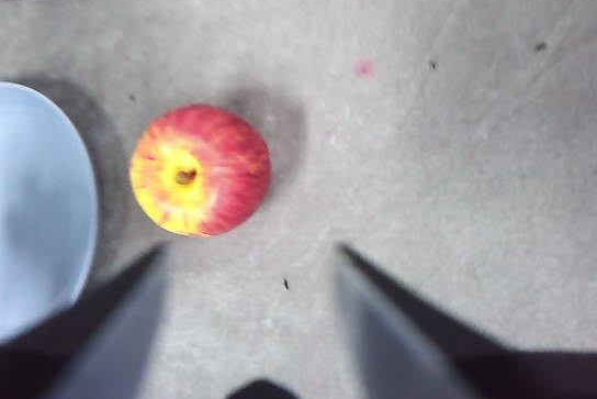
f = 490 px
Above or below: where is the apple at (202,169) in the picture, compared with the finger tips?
above
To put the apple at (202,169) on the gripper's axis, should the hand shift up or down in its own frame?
down
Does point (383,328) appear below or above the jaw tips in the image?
below
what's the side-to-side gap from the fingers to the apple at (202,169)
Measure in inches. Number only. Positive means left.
+1.0
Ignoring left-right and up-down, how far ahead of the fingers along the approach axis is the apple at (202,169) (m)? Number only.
0.116
